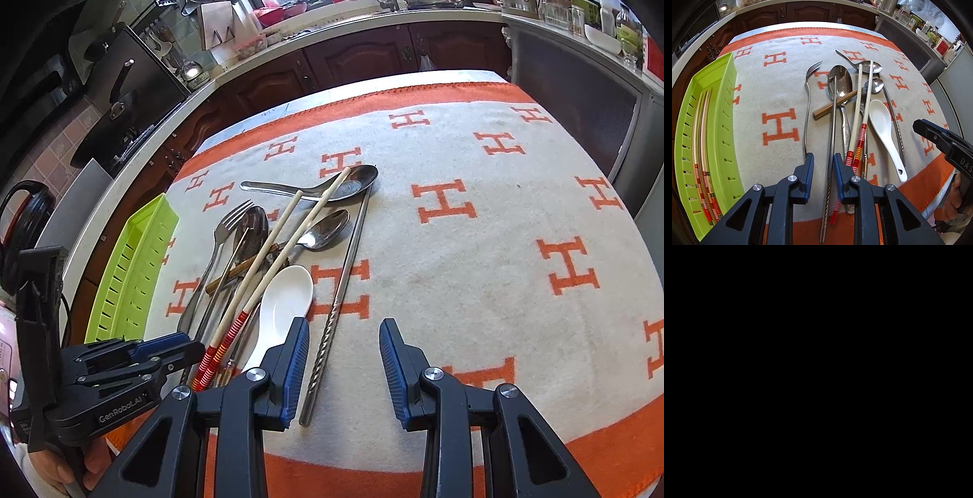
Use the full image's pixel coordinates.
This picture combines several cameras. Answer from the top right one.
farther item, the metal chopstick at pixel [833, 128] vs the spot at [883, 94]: the spot at [883, 94]
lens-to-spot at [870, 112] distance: 0.152 m
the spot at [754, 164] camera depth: 0.116 m
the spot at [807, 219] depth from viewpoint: 0.100 m
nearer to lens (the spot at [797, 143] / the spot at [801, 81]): the spot at [797, 143]
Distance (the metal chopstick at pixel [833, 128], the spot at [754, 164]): 0.106 m
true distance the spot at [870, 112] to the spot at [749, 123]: 0.169 m
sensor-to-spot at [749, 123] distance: 0.134 m
